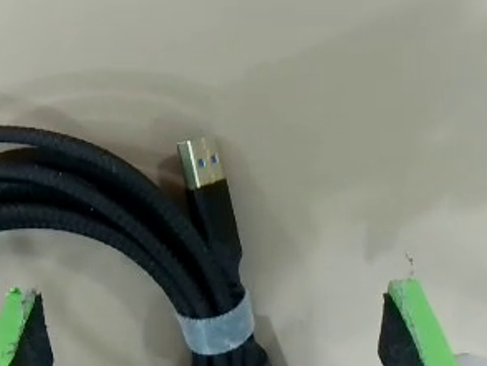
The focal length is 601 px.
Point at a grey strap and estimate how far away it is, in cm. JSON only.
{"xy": [221, 325], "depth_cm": 14.8}
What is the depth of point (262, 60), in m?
0.158
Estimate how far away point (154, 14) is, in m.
0.154
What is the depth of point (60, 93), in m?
0.157
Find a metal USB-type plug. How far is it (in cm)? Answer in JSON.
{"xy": [202, 166], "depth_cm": 15.4}
